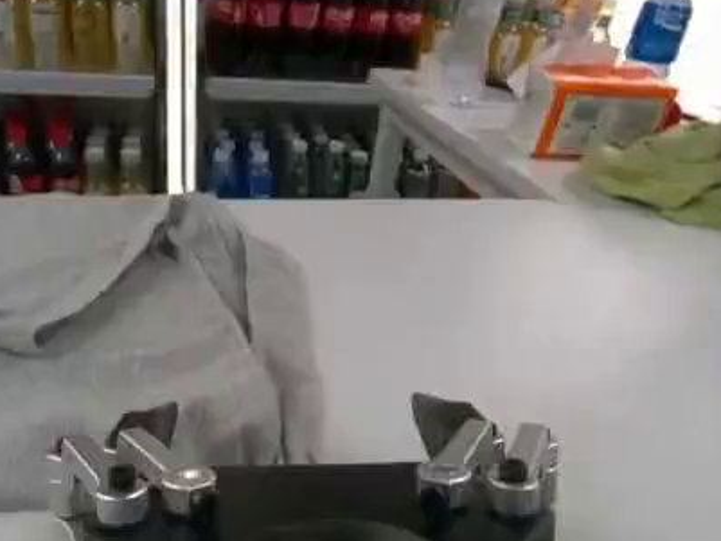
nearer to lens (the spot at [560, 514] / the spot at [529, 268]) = The spot at [560, 514]
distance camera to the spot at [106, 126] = 1236 millimetres
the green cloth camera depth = 590 millimetres
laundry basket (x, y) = Not found
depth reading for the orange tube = Not in this picture
